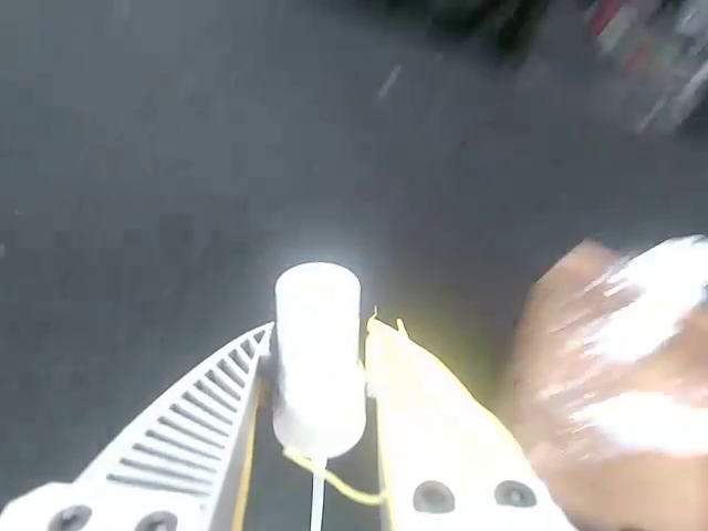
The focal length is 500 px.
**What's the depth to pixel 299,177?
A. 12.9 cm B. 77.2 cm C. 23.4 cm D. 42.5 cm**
D. 42.5 cm

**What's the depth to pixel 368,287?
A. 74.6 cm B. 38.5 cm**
B. 38.5 cm

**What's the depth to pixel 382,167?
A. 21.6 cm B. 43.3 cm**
B. 43.3 cm

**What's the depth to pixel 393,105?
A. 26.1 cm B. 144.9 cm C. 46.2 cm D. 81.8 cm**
C. 46.2 cm

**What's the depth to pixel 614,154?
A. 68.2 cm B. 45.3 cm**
B. 45.3 cm

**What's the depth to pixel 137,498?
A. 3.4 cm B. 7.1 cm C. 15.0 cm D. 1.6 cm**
B. 7.1 cm

